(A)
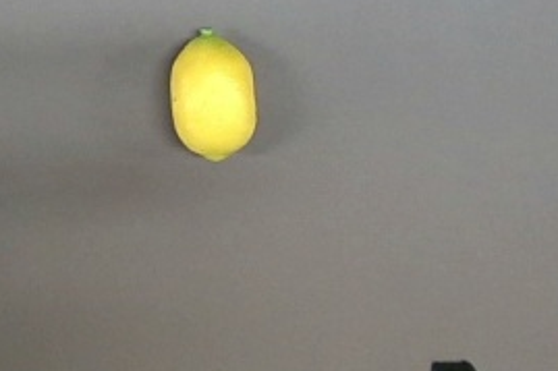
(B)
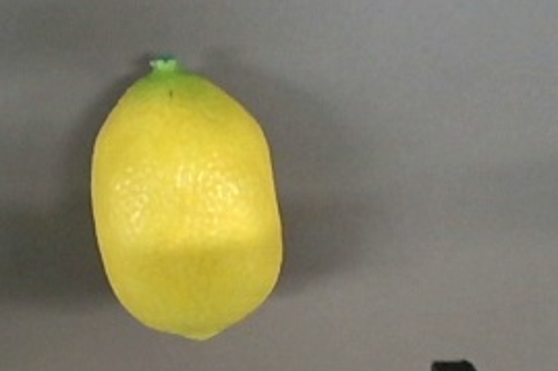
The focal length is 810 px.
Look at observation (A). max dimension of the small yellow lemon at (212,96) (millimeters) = 93
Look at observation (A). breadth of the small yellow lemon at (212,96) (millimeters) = 61
